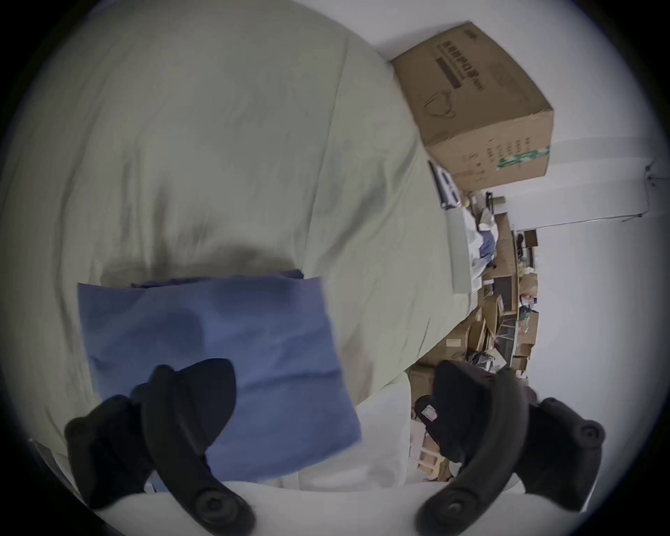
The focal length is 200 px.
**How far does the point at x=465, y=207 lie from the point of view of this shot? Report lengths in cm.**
78.9 centimeters

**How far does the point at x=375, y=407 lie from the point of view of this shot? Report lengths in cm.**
29.1 centimeters

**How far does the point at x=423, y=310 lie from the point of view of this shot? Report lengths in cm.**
41.4 centimeters

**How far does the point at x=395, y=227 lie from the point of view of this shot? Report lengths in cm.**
35.4 centimeters

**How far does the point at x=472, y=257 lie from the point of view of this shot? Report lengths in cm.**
58.7 centimeters

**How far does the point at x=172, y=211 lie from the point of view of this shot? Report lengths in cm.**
13.4 centimeters

